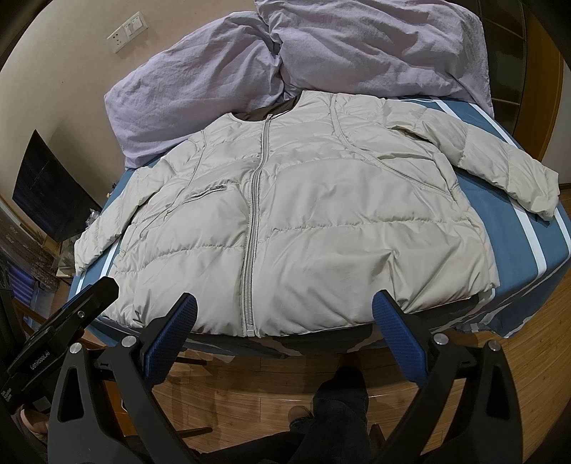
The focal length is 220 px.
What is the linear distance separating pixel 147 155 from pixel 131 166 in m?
0.083

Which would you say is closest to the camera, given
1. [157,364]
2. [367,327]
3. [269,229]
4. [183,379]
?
[157,364]

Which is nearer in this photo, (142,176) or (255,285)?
(255,285)

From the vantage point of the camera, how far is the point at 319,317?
7.80 inches

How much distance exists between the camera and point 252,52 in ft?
1.321

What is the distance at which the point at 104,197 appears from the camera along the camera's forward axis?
870 millimetres

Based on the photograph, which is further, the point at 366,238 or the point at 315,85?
the point at 315,85

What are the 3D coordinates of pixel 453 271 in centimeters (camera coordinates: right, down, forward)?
(18.3, 4.2, 18.6)

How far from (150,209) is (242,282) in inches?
11.51

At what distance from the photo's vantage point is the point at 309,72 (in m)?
0.394

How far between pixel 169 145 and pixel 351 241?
0.530m

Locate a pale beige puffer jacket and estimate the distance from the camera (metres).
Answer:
(314,214), 0.262 metres

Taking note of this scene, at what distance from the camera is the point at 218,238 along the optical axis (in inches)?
10.94

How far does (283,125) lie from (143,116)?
380 mm

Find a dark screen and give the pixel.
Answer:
(46, 193)

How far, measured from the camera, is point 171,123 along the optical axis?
458mm

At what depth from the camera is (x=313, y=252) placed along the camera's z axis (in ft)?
0.769

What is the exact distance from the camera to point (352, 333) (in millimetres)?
222

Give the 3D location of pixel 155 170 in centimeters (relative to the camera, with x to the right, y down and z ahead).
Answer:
(-31.2, -14.9, 45.1)
